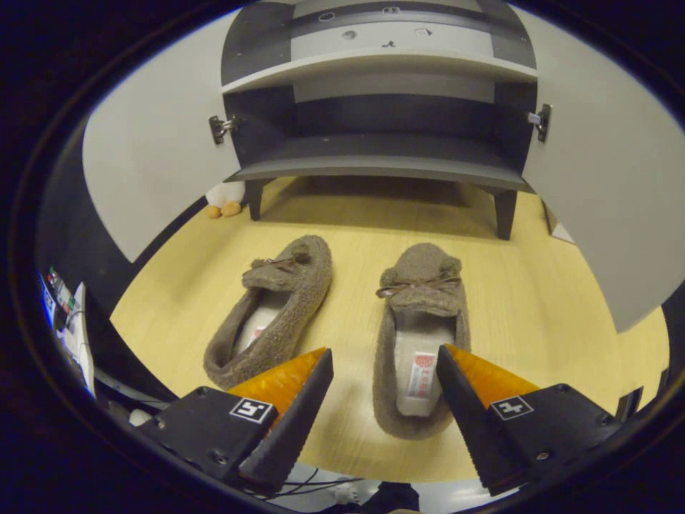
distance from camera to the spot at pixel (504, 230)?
29.1 centimeters

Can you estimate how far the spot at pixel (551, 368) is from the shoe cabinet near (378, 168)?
35.2 centimeters

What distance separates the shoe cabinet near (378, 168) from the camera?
26.8 centimeters

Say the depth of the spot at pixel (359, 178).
51.6 centimeters

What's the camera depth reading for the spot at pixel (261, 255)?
35.7 centimeters

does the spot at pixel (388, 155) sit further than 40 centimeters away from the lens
no

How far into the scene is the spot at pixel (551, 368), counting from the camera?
14.2 centimeters

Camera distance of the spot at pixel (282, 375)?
10.9 centimeters

